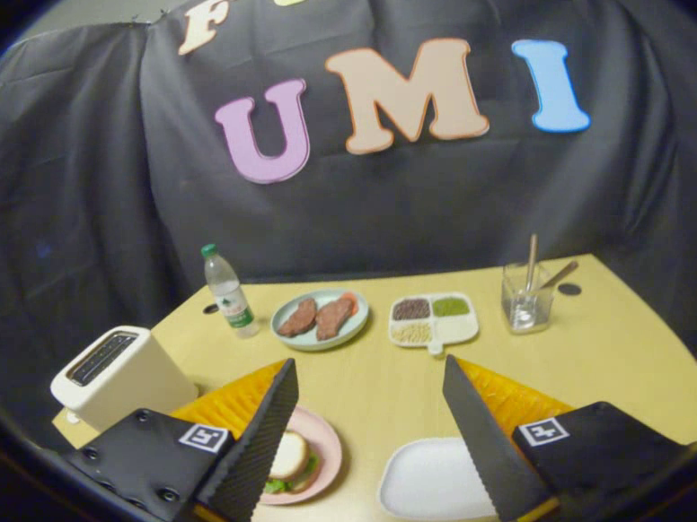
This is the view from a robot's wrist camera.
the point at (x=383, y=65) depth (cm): 55
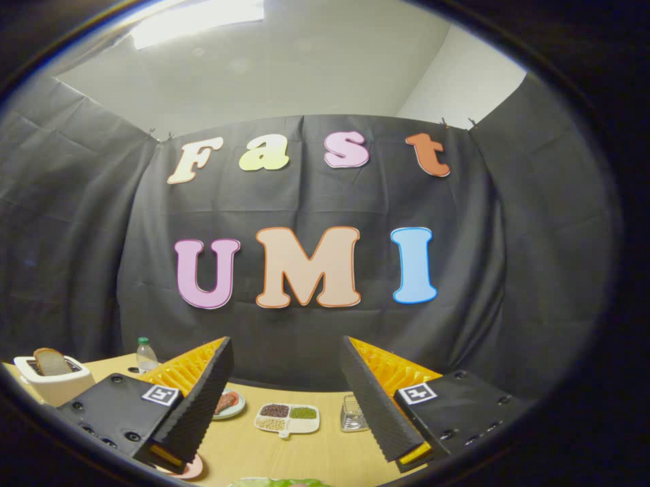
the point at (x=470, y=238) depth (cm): 78
